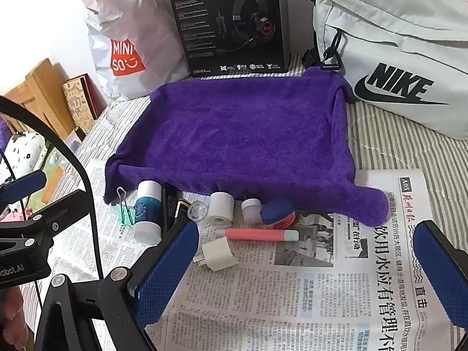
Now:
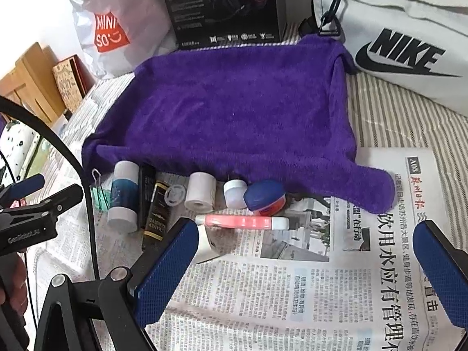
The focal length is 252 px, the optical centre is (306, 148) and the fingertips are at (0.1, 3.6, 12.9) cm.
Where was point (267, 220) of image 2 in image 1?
[280, 233]
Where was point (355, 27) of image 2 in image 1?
[354, 61]
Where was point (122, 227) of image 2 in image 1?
[146, 239]
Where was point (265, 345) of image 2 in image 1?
[279, 338]
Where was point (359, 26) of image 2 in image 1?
[357, 60]
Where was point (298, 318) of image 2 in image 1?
[307, 314]
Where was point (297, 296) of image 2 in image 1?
[306, 296]
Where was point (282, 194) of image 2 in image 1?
[292, 211]
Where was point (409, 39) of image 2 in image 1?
[401, 72]
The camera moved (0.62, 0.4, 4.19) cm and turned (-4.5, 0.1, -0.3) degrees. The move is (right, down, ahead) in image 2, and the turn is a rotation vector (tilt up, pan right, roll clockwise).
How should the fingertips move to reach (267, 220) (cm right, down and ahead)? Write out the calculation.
In image 1: (280, 233)
Lens distortion: small
With the camera's turn undone = (280, 233) rotated by (4.5, -0.1, 0.3) degrees = (280, 211)
Parallax in x = 280 − 267 = 13 px
Pixels from centre = 280 − 306 = -26 px
Depth = (focal length × move right − pixels from centre × move ahead) ÷ parallax = (252 × 0.62 − (-26) × 4.19) ÷ 13 = (156.24 − (-108.94)) ÷ 13 = 265.18 ÷ 13 = 20.4 cm
Right of the camera ≈ -3.2 cm
Down from the camera ≈ 6.1 cm
From the fingertips = (right, down, depth) − fingertips = (-3.2, 6.1, 20.4) − (0.1, 3.6, 12.9) = (-3.3, 2.5, 7.5) cm
Is that point where the fingertips would close? no
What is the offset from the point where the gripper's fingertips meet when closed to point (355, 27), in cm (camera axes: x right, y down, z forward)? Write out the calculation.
In image 1: (354, 61)
Lens distortion: too large to triangulate
Depth ≈ 29.9 cm
Right of the camera ≈ 6.5 cm
Down from the camera ≈ -15.9 cm
From the fingertips = (right, down, depth) − fingertips = (6.5, -15.9, 29.9) − (0.1, 3.6, 12.9) = (6.4, -19.5, 17.0) cm
Is that point where the fingertips would close? no
